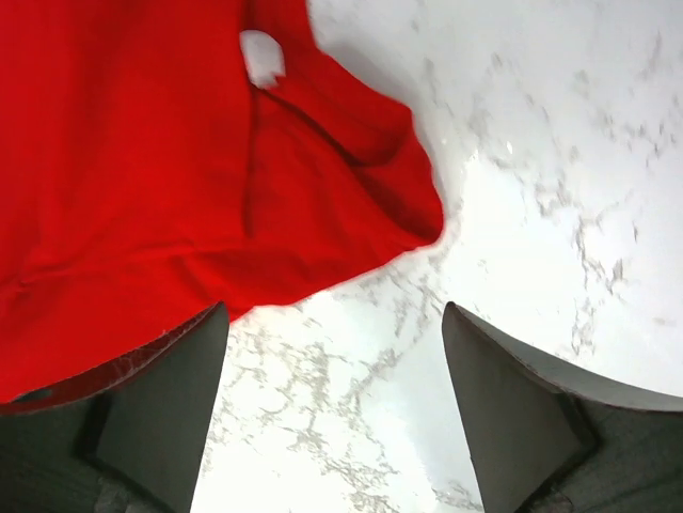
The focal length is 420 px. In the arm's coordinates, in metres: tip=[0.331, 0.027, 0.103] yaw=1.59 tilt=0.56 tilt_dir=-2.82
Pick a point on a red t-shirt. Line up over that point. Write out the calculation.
Red t-shirt: at (169, 187)
Spot straight below the gripper: (364, 242)
Gap right in the image ≈ -0.113 m
Gap up in the image ≈ 0.029 m
Image right, in the arm's axes = (cos(yaw), sin(yaw)) = (cos(1.59), sin(1.59)) = (-0.019, 1.000)
Image up, in the arm's axes = (-sin(yaw), cos(yaw)) = (-1.000, -0.019)
Move = gap right × image right + gap up × image up = -0.113 × (-0.019, 1.000) + 0.029 × (-1.000, -0.019) = (-0.027, -0.114) m
New position = tip + move = (0.331, 0.027) + (-0.027, -0.114) = (0.304, -0.087) m
Distance to move = √((-0.027)² + (-0.114)²) = 0.117 m
Lined up already (within 0.02 m)? 0.117 ≥ 0.02, so no
